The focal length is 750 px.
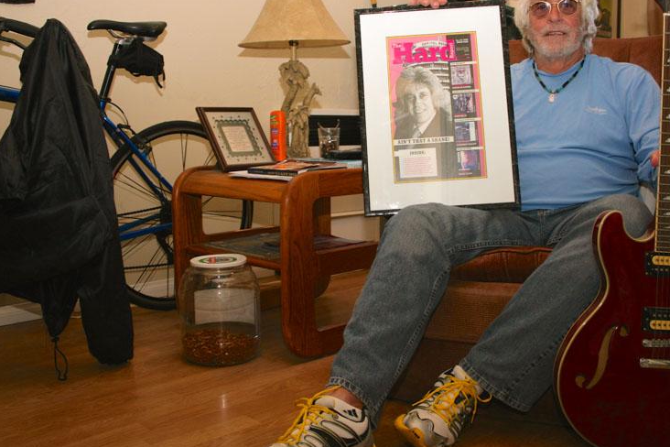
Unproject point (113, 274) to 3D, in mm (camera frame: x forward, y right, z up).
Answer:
(1900, -555, -128)

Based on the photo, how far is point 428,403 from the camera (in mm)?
1417

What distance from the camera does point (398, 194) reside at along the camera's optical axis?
66.0 inches

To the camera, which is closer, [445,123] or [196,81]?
[445,123]

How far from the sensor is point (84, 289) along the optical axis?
1882 mm

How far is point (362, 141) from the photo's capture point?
1682 mm

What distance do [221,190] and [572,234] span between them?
3.49 feet

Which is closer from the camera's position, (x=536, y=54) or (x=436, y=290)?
(x=436, y=290)

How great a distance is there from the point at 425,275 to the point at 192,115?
156cm

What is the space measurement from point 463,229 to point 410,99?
332mm

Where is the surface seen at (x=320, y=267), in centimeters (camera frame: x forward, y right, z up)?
(208, -4, -12)

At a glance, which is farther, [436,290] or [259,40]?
[259,40]

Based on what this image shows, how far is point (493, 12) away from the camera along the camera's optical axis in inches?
67.7

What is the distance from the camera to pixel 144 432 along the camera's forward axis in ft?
5.21

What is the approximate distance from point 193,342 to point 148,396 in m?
0.27

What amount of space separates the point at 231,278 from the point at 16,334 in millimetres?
761

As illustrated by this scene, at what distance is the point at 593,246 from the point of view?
4.39ft

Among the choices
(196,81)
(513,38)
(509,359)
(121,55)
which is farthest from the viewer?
(513,38)

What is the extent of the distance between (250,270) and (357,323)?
76cm

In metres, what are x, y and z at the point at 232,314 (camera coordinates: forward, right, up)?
(2.11, -0.29, -0.26)

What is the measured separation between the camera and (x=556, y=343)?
1.42m

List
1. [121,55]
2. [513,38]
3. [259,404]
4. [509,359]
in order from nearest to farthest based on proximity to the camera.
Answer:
[509,359] → [259,404] → [121,55] → [513,38]

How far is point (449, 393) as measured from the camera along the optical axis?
1424 millimetres
